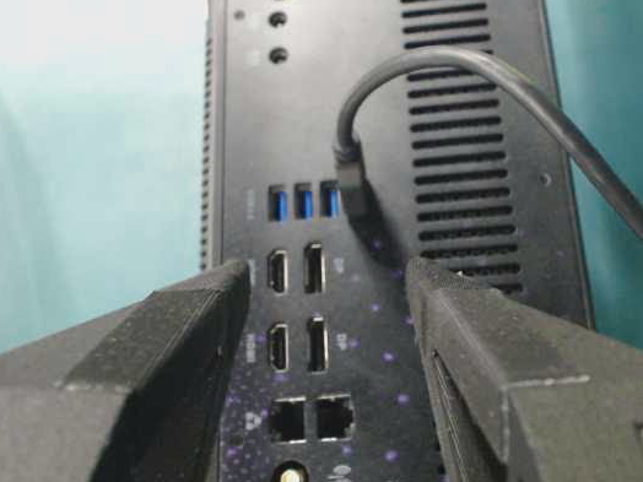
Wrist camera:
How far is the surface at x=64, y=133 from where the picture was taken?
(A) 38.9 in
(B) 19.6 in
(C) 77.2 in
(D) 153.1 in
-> B
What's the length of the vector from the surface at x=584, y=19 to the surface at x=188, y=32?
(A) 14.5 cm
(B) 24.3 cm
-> B
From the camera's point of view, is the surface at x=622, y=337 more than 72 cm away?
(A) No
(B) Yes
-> A
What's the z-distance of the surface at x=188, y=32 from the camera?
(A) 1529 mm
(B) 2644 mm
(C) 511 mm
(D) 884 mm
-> C
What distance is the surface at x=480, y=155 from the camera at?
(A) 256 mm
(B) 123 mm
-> A
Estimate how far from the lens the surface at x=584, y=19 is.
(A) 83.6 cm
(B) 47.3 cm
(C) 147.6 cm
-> B
